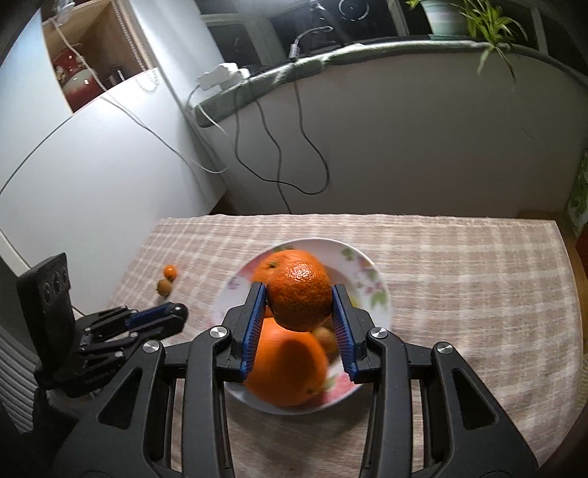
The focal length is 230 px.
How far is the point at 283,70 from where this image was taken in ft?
1.355

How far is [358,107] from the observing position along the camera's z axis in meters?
0.428

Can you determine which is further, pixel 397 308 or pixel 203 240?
pixel 203 240

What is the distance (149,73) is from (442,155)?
2.721ft

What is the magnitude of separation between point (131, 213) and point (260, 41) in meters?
1.095

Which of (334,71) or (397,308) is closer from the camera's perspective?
(397,308)

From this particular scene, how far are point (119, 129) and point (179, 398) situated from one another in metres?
0.605

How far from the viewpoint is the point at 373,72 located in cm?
35.7

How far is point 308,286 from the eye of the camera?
107mm

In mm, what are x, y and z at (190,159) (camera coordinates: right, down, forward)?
(-330, -231, 640)

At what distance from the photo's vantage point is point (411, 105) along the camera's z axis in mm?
377

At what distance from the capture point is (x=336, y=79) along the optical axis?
0.396m

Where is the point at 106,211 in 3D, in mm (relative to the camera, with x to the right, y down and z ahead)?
(-463, -51, 410)

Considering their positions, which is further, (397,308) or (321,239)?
(321,239)

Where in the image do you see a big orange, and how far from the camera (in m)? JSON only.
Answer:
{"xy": [287, 367], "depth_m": 0.121}

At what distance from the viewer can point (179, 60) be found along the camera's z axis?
513 millimetres

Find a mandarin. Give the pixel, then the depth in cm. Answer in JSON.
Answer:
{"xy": [300, 305], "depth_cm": 10.3}

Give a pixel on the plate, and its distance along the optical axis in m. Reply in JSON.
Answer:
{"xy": [371, 279], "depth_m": 0.191}

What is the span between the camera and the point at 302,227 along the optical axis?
317 millimetres

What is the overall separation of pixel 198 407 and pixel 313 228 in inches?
10.87
